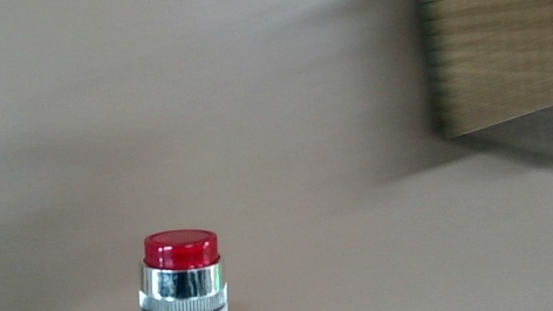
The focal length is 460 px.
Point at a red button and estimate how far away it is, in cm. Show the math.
Pixel: (186, 248)
Edges: (145, 249), (217, 249)
Size in the image = 217 - 145 = 72 px
True size ≈ 2.5 cm
Distance = focal length · true size / size in the image = 460 · 2.5 / 72 = 16.0 cm
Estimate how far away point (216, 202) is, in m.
0.410
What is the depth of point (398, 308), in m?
0.464
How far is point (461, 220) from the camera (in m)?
0.444
